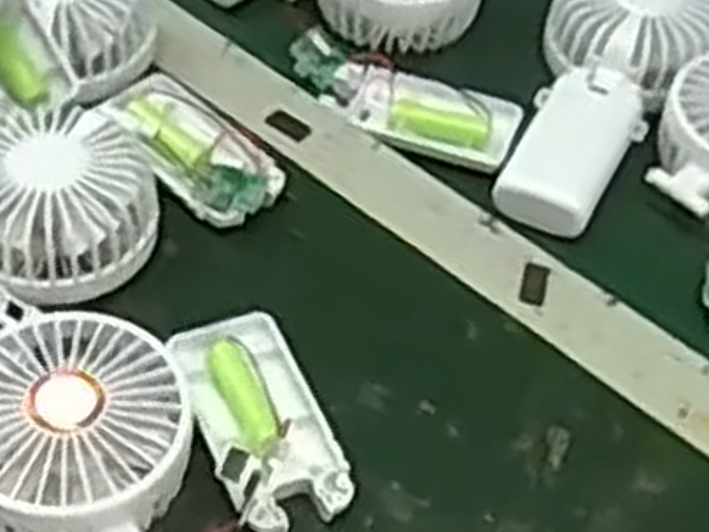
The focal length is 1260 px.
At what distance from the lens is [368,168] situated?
0.600 m

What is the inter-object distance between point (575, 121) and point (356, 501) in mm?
245

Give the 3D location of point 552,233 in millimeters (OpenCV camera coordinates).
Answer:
(88, -14, 591)

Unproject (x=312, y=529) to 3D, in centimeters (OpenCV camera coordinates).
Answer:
(-1.6, 9.7, 46.2)

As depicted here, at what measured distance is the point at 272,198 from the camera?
558 mm

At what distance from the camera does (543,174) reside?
23.55 inches

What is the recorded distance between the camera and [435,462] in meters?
0.488

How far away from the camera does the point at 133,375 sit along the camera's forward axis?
1.477 ft

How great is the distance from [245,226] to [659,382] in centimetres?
18.5

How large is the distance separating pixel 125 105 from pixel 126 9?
2.11 inches

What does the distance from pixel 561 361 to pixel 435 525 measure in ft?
0.328

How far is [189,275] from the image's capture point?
53.8cm

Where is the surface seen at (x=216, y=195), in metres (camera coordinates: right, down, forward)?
(-0.061, -0.031, 0.552)

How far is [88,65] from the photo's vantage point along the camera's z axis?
0.594m

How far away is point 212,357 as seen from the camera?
499 mm

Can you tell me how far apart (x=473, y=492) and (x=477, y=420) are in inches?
1.37

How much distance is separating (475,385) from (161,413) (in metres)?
0.137

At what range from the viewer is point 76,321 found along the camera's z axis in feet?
1.508
